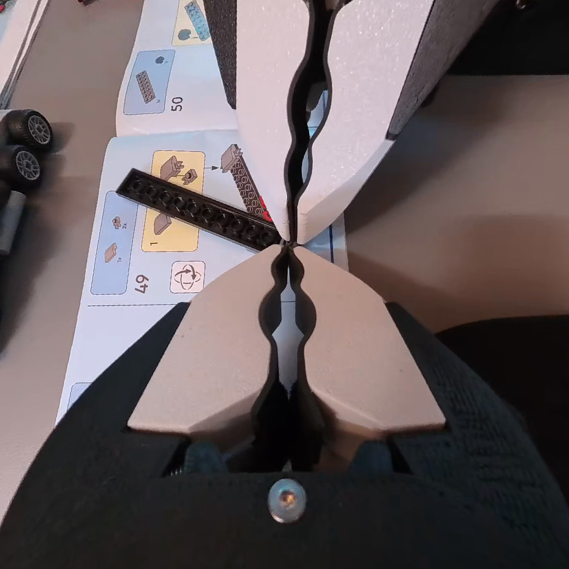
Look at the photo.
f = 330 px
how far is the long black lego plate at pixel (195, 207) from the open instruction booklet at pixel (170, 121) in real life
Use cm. From the open instruction booklet at pixel (170, 121) to the long black lego plate at pixel (195, 207) it is 6.5cm.
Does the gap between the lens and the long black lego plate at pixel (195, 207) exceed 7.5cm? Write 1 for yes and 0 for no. 1
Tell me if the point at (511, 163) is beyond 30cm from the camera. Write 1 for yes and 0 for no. 0
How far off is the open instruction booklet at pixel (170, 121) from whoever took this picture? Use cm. The picture puts the open instruction booklet at pixel (170, 121) at a depth of 18.9cm.
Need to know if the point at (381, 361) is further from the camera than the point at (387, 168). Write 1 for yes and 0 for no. 0
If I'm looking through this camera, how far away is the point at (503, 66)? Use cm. From where the picture was taken, the point at (503, 66) is about 18.2cm away.
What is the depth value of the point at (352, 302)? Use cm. The camera sees the point at (352, 302) at a depth of 9.6cm.
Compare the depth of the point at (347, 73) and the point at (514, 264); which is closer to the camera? In the comparison between the point at (347, 73) and the point at (514, 264), the closer to the camera is the point at (347, 73).
